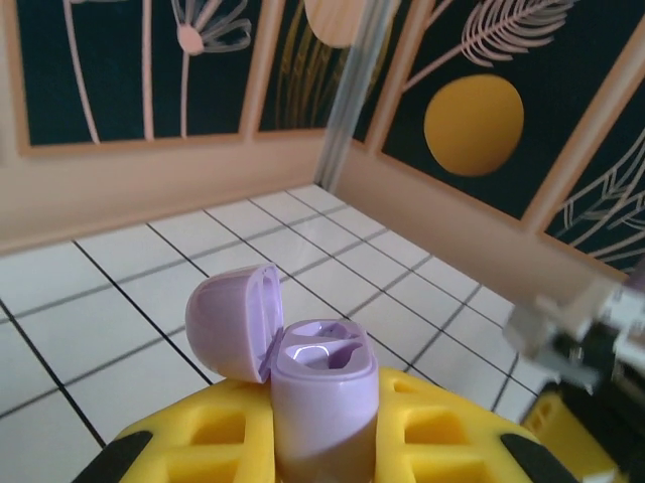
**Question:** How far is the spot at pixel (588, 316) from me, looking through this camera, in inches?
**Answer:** 7.1 inches

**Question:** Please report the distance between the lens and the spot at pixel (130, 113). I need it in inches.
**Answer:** 20.0 inches

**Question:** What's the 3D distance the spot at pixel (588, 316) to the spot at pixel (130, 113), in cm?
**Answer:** 53.2 centimetres

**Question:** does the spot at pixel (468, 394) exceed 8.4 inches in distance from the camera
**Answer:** yes

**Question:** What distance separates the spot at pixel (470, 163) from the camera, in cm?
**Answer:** 73.8 centimetres

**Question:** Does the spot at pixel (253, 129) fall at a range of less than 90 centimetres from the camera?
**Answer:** yes

